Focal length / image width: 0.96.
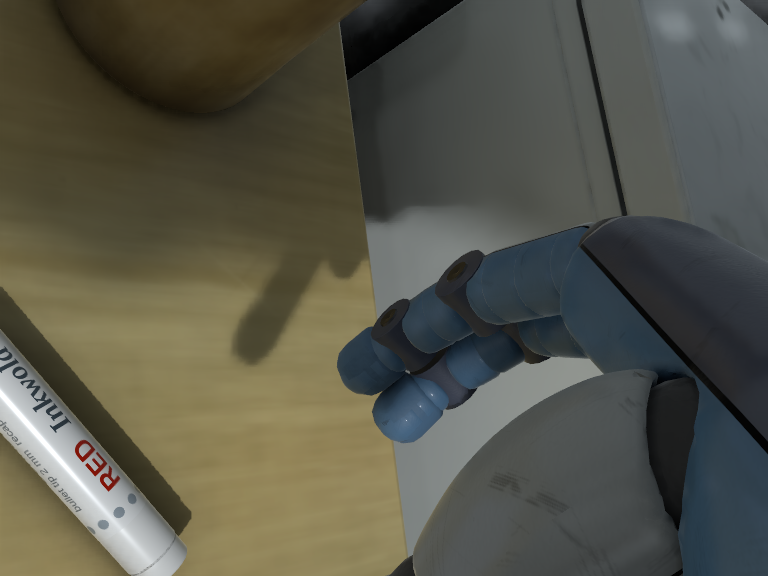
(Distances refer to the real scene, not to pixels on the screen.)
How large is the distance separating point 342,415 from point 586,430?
0.213 meters

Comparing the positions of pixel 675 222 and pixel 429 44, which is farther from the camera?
pixel 429 44

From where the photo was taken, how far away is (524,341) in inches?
6.26

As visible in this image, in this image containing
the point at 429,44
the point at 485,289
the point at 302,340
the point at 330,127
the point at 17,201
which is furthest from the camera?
the point at 429,44

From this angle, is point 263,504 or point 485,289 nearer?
point 485,289

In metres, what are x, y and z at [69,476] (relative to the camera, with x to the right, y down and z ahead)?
(-0.084, 0.050, 0.196)

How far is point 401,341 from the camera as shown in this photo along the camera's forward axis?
0.531ft

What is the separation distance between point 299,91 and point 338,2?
0.320ft

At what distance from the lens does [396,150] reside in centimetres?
39.7

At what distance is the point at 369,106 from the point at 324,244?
143mm

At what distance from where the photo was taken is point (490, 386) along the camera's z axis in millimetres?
340

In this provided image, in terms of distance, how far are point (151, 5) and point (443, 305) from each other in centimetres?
13.9

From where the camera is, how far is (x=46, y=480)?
19.7 cm

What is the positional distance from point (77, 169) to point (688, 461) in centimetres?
21.5

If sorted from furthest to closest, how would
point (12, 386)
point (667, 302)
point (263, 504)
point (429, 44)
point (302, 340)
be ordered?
point (429, 44) > point (302, 340) > point (263, 504) > point (12, 386) > point (667, 302)

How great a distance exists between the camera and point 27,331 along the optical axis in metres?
0.212

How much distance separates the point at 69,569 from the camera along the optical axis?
204mm

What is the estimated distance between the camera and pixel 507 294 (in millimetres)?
138

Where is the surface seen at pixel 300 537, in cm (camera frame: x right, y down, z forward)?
(-2.9, 8.7, 25.8)

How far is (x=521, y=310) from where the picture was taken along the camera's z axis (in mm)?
138

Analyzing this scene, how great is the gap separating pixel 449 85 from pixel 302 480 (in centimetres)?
21.2

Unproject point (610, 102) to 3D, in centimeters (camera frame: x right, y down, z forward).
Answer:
(9.3, -7.7, 30.4)

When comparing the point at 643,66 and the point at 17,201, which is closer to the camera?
the point at 17,201
